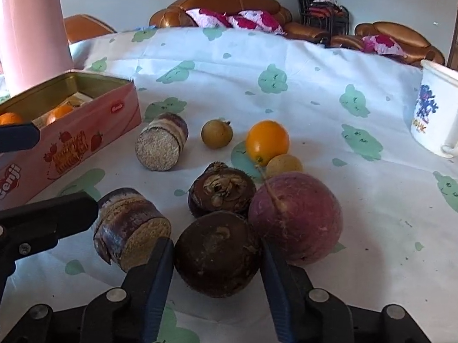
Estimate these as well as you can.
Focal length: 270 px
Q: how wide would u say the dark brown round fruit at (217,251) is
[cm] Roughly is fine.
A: About 4 centimeters.
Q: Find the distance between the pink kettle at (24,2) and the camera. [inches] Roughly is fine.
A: About 11 inches.
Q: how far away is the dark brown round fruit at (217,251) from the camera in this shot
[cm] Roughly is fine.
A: About 11 centimeters.
